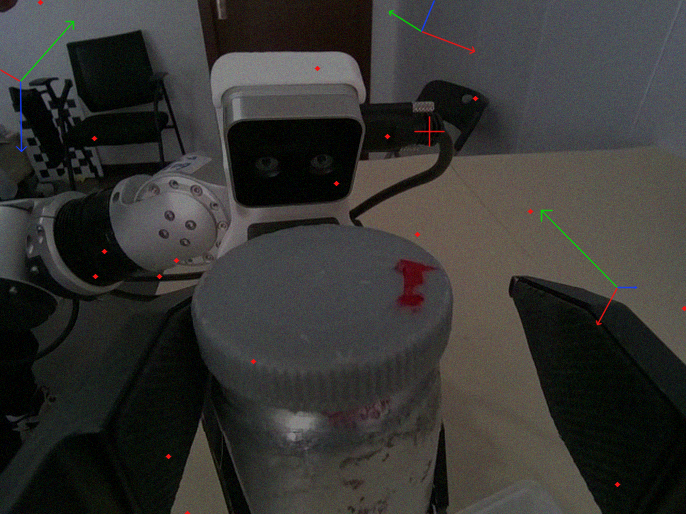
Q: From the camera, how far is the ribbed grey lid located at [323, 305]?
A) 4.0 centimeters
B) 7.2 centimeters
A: B
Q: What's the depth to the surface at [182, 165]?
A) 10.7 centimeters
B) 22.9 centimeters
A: B
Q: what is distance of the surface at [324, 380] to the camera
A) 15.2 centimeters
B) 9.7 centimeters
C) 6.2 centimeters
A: C
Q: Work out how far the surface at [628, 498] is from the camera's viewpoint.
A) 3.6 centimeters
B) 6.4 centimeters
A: B
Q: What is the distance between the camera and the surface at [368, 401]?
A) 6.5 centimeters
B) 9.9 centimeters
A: A
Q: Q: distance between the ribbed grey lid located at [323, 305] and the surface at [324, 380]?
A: 1.4 centimeters
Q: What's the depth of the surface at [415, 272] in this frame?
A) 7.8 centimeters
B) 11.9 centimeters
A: A
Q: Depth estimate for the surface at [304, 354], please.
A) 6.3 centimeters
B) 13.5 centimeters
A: A
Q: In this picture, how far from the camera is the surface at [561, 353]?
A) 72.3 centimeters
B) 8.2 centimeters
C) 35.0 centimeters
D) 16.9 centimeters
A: B
